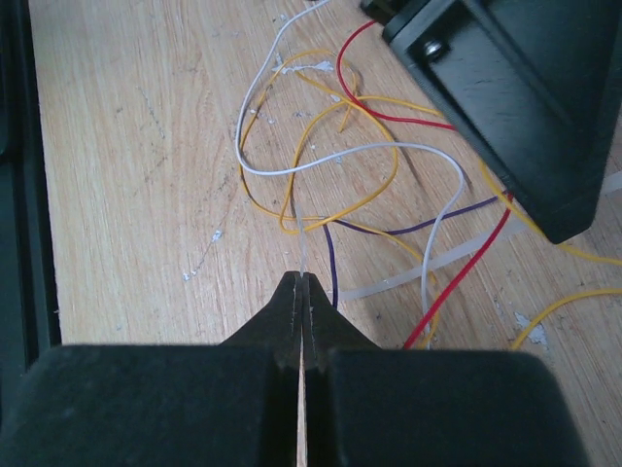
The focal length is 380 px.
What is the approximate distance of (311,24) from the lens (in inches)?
9.66

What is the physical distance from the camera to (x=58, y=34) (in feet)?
1.013

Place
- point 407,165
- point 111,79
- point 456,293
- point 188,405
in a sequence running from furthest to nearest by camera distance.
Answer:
point 111,79 > point 407,165 > point 456,293 > point 188,405

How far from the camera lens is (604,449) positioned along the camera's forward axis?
0.154m

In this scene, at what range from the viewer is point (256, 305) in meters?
0.206

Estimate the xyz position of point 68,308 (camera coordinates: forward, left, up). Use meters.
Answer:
(0.238, 0.154, -0.046)

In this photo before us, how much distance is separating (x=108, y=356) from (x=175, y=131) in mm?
243

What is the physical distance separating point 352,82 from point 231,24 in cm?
10.4

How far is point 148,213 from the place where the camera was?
9.44 inches

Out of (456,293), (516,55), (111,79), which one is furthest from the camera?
(111,79)

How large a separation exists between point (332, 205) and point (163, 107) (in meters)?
0.142

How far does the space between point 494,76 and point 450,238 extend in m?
0.092

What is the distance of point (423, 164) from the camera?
20.3 centimetres

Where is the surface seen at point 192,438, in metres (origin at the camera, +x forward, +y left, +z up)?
(0.029, 0.009, -0.016)

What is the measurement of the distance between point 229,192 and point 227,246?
0.110ft

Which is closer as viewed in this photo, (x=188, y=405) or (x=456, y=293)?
(x=188, y=405)

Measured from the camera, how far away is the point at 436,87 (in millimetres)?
115

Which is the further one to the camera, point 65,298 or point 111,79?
point 111,79

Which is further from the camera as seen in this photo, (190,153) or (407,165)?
(190,153)

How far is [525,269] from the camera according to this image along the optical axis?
178 millimetres

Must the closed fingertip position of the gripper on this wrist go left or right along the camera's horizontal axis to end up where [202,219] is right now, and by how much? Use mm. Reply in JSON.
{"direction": "left", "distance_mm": 61}

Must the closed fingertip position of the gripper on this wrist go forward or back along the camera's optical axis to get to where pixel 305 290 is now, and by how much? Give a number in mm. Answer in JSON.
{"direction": "back", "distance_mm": 29}

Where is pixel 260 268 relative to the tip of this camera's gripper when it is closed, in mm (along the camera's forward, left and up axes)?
(62, 23, 0)

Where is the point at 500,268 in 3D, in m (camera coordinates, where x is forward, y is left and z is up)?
(0.181, -0.089, -0.015)

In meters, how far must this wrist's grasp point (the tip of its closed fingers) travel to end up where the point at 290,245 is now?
0.063

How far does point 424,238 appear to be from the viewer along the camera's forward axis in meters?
0.193

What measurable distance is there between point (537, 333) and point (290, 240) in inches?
5.03
